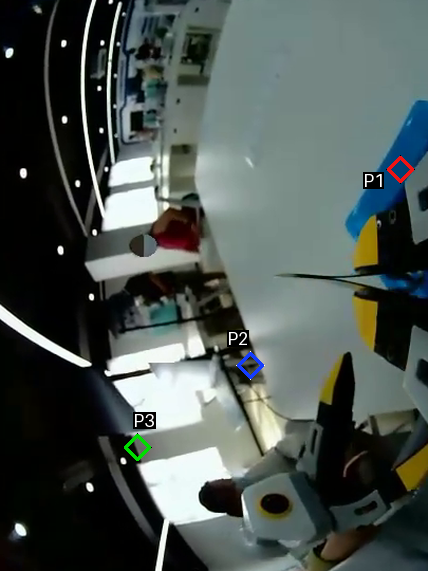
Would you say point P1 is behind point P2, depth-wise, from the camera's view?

no

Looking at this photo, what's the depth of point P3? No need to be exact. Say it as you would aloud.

three hundred seventeen centimetres

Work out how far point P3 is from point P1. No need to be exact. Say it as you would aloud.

four hundred sixty-three centimetres

